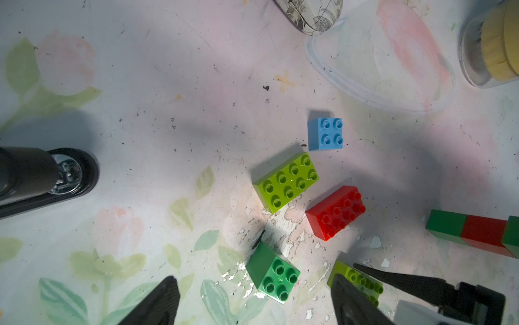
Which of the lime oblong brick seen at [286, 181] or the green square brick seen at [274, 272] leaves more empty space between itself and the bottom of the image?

The lime oblong brick.

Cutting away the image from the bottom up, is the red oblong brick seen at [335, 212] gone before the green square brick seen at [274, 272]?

No.

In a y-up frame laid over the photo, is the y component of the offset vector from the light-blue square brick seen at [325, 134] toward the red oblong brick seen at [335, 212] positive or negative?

Negative.

